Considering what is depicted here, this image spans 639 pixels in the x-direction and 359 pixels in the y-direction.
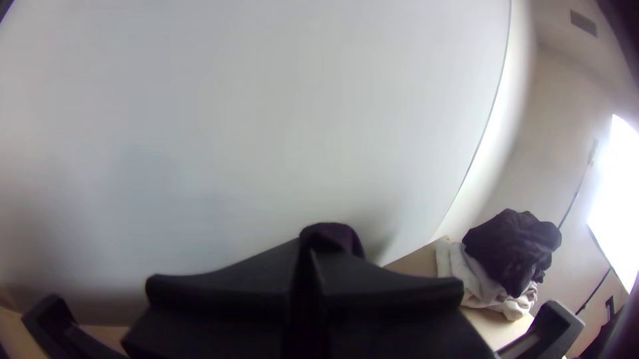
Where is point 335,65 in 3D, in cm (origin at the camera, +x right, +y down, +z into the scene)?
(4.5, -16.9, 29.4)

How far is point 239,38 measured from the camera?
217 mm

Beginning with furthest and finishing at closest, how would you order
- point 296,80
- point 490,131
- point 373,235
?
point 490,131 > point 373,235 > point 296,80

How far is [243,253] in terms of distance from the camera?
394 mm

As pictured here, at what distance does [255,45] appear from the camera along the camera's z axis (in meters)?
0.230

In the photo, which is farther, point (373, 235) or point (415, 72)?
point (373, 235)

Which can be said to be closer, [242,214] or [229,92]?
[229,92]

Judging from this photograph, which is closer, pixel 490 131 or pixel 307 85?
pixel 307 85

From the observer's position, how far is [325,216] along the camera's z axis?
1.478 feet

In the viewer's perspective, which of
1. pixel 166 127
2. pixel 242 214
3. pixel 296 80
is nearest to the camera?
pixel 166 127

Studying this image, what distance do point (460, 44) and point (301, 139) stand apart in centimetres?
47.2

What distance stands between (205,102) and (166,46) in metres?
0.086

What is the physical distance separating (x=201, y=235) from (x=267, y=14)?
325 mm

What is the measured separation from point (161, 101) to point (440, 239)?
2.122ft

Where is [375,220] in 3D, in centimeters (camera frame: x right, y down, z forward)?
(18.1, 9.2, 55.5)

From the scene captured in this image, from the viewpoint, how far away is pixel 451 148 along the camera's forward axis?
0.581m

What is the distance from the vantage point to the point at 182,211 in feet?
0.966

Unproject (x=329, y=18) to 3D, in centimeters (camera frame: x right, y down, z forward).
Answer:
(3.5, -22.1, 24.8)

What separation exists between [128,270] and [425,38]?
0.681m

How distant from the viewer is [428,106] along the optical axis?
17.23 inches

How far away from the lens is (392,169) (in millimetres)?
485

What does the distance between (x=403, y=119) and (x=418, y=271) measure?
1.077 ft

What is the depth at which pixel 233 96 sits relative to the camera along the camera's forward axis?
25.3 cm
